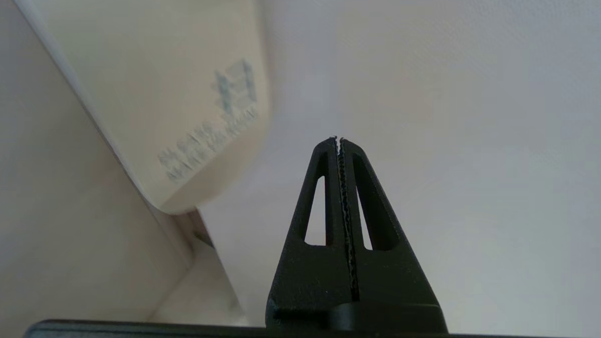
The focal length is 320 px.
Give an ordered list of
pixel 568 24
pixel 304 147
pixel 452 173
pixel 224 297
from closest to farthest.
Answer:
pixel 568 24 → pixel 452 173 → pixel 304 147 → pixel 224 297

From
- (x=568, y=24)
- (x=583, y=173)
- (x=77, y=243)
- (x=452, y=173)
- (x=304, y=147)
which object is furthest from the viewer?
(x=77, y=243)

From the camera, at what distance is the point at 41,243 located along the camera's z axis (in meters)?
0.56

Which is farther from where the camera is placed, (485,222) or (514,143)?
(485,222)

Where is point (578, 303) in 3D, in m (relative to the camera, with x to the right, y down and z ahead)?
(0.238, 0.115, 0.268)

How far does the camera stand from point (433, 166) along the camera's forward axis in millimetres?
234

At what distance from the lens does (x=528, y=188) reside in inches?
8.30

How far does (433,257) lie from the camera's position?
313 mm

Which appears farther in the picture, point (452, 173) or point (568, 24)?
point (452, 173)

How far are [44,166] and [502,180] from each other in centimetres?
63.3

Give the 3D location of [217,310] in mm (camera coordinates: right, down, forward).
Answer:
(-245, 417, 945)

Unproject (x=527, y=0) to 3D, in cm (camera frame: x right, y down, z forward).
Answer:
(10.2, -7.6, 14.1)

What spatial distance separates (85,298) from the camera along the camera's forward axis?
2.270 feet

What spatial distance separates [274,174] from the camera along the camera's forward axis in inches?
13.24

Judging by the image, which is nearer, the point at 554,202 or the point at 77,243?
the point at 554,202

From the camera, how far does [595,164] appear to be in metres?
0.18

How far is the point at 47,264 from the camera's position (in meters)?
0.58

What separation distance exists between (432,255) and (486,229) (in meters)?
0.07

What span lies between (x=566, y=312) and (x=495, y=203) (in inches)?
5.97

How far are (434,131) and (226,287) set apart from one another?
0.92 m

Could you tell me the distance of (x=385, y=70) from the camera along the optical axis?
19.7 centimetres

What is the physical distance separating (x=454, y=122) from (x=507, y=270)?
0.544 feet

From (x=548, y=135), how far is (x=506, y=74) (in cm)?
4.7
